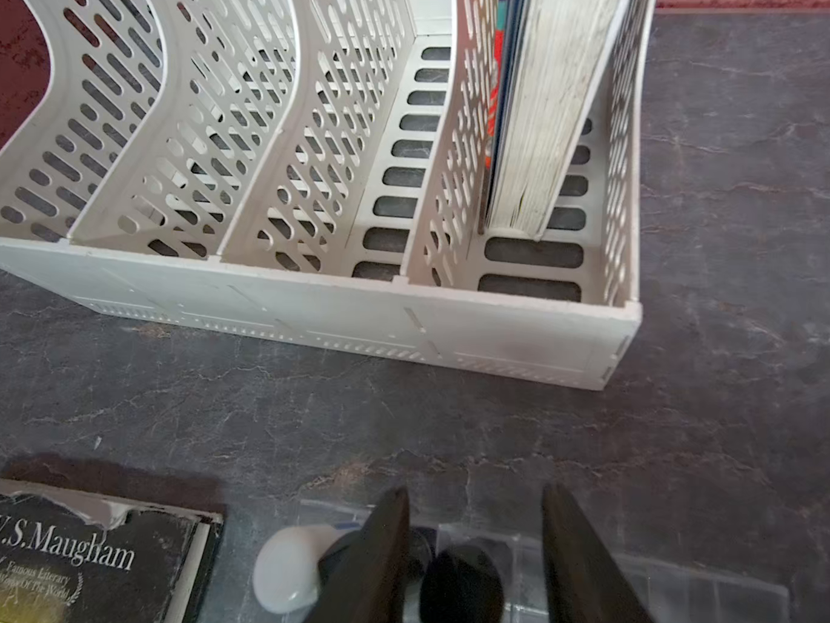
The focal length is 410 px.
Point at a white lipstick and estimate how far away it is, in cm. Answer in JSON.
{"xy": [287, 569], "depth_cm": 10.6}
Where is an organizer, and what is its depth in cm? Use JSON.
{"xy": [713, 591], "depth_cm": 16.7}
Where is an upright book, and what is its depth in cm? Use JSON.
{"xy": [555, 80], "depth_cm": 15.2}
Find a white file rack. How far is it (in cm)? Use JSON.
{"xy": [334, 314], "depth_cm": 17.8}
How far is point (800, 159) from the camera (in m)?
0.246
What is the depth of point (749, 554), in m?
0.170
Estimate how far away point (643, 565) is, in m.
0.173
